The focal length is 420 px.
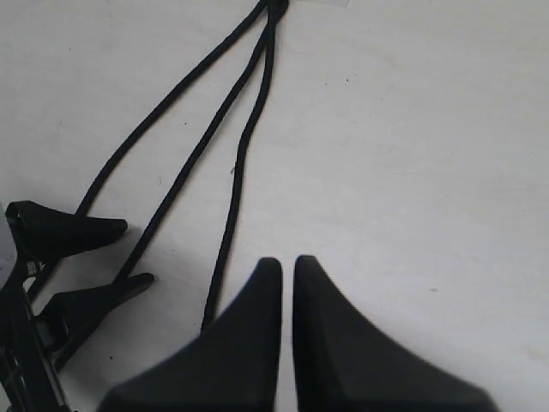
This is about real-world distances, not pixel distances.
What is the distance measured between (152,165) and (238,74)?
101 millimetres

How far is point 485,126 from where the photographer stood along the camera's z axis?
286mm

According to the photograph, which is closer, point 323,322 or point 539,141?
point 323,322

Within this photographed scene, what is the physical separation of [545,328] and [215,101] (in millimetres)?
270

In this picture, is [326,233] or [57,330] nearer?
[57,330]

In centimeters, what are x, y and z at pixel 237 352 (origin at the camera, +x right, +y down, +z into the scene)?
(-0.6, 2.6, 6.8)

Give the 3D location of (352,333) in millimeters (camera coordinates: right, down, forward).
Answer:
(14, 26, 76)

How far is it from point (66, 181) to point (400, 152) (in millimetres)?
264

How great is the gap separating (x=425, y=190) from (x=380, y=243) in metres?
0.047

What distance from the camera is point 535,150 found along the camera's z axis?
10.81 inches

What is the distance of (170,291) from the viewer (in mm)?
300

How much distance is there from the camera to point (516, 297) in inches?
9.88

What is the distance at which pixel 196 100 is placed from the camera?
0.346 metres

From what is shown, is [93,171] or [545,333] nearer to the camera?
[545,333]

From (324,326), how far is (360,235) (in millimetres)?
210

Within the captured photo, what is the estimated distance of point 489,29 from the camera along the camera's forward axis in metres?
0.308

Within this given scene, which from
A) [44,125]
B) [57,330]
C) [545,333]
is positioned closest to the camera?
[57,330]

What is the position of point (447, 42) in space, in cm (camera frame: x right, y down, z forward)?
(12.7, -10.7, 31.3)

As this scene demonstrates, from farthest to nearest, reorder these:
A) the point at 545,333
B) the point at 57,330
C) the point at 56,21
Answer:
1. the point at 56,21
2. the point at 545,333
3. the point at 57,330

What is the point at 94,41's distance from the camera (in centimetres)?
39.3

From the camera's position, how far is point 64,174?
352mm

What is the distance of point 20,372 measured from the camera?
0.195 m

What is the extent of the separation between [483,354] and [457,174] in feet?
0.363
